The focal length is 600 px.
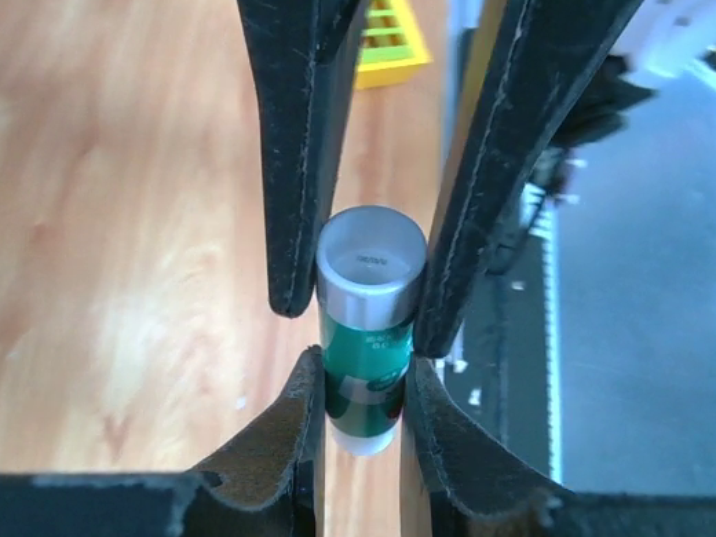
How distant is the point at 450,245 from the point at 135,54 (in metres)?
0.338

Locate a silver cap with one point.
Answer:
(371, 263)

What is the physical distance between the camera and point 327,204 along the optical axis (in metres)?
0.099

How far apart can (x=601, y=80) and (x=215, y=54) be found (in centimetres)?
25.1

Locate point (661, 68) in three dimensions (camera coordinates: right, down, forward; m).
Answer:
(0.194, -0.128, 0.378)

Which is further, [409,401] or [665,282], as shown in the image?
[665,282]

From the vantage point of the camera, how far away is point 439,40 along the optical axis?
52.2 centimetres

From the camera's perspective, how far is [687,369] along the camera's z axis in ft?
1.983

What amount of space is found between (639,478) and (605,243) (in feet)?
0.731

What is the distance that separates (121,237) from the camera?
1.093 ft

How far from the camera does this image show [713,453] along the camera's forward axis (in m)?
0.594

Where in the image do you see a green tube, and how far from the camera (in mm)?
(365,373), 117 mm

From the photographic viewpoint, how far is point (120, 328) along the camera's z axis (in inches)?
12.62

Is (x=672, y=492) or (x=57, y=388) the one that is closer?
(x=57, y=388)

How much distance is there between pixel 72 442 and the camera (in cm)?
29.4

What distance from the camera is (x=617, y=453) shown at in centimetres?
51.0

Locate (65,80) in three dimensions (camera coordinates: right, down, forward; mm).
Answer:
(-163, -105, 340)

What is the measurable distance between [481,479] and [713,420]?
660 millimetres

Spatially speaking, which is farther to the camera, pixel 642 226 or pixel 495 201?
pixel 642 226
